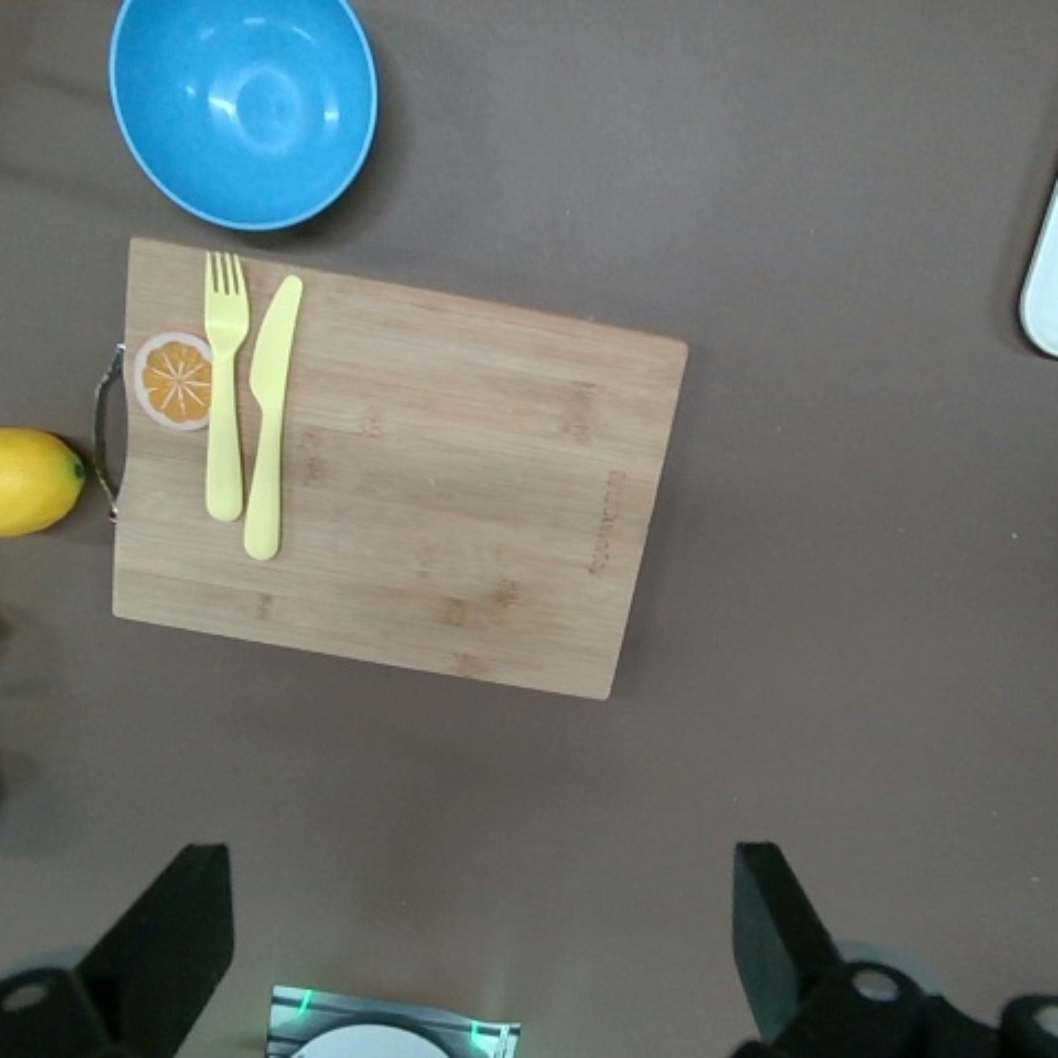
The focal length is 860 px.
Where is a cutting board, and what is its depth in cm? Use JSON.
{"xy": [474, 446], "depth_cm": 51.9}
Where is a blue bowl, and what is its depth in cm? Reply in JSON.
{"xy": [245, 100], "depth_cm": 47.0}
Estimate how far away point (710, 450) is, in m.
0.535
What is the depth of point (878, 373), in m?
0.522
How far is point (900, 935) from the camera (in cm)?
63.6
